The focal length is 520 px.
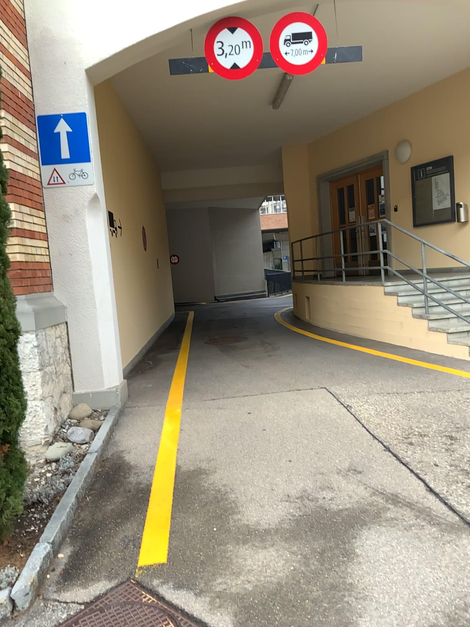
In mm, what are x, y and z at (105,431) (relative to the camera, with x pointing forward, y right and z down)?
(4594, -1135, 1097)

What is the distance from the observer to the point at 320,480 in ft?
11.5

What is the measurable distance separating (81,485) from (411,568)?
7.32ft

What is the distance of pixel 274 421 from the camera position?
4672 mm

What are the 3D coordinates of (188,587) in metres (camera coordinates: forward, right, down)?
(2.51, -0.22, 1.36)

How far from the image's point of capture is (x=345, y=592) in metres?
2.38

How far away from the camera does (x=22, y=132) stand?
4383 millimetres

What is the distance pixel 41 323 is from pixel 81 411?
918 millimetres

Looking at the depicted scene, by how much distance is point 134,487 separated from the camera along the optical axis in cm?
363

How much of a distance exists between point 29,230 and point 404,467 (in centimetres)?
361

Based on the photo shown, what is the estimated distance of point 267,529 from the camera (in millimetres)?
2967

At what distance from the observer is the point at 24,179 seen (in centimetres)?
452

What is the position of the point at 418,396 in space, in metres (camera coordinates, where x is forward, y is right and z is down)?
(4.93, 1.75, 0.85)

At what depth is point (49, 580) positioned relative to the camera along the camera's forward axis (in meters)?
2.68

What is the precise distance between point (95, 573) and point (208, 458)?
142cm

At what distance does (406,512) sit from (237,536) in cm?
98

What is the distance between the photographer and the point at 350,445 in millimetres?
4008
